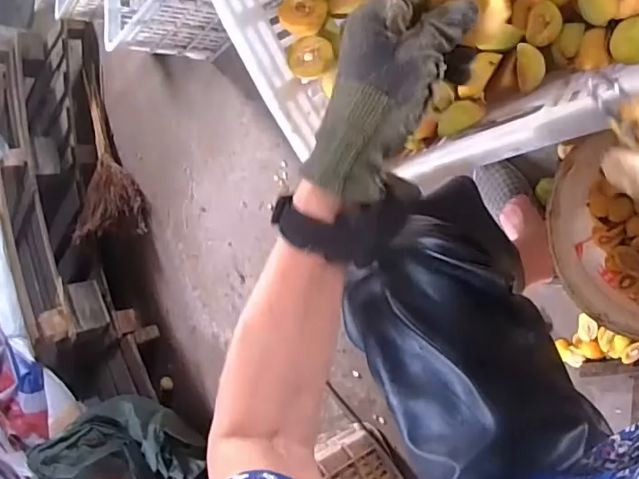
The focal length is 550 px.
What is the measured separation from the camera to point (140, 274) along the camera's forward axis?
1576 mm

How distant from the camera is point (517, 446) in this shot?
1.313 feet

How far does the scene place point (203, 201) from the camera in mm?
1336

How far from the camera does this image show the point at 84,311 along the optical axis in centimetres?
154.3

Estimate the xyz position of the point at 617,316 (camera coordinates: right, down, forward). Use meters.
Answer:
(0.318, 0.087, 0.534)

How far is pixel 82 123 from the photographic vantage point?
183.9 cm

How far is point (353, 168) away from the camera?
0.325 meters

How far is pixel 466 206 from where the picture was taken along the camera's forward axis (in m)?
0.587

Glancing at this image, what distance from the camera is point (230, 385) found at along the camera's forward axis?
352mm

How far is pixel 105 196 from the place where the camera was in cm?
157.1

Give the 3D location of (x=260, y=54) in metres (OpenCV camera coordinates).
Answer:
(-0.063, -0.165, 0.493)

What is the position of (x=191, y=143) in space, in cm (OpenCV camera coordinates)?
(-33.2, -22.7, 135.1)
